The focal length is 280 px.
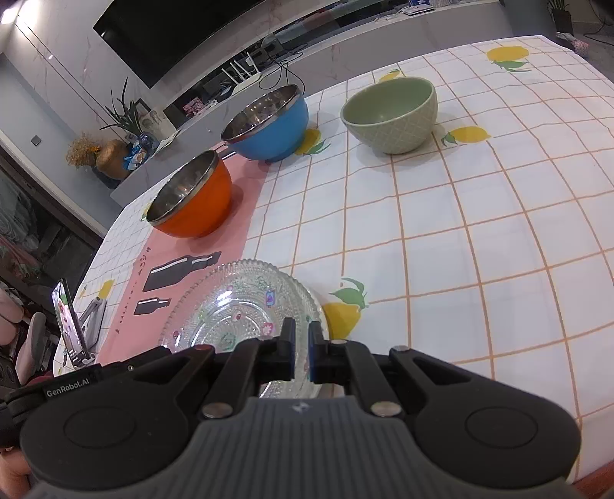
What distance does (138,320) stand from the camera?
36.0cm

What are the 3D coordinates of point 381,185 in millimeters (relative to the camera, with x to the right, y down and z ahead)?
(73, -69, 256)

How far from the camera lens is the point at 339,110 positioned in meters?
0.390

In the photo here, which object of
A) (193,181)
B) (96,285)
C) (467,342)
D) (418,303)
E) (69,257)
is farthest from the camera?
(69,257)

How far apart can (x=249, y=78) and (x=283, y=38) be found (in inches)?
12.62

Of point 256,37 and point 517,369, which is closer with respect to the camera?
point 517,369

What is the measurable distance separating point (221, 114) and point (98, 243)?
5.930 ft

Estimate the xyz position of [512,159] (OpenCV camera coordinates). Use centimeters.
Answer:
(18.1, -8.6, 19.0)

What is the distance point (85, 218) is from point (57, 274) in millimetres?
1521

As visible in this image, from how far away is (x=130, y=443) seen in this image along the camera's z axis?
0.132 feet

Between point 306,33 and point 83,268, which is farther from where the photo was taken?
point 83,268

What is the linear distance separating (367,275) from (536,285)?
0.404 ft

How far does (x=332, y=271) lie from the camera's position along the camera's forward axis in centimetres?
23.1

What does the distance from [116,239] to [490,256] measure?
82.7 cm

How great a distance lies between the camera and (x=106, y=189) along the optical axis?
7.254 ft

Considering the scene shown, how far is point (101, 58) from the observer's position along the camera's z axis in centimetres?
128.9

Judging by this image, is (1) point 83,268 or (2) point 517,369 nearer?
(2) point 517,369

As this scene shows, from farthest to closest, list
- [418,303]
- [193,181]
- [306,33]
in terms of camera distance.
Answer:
1. [306,33]
2. [193,181]
3. [418,303]

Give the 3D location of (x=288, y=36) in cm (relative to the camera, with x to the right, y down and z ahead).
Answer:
(-8.4, -128.8, 130.4)

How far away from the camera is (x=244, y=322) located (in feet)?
0.642

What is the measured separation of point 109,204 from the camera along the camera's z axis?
7.460 ft

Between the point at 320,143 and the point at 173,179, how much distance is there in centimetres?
22.2

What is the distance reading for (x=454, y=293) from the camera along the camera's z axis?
0.546 ft
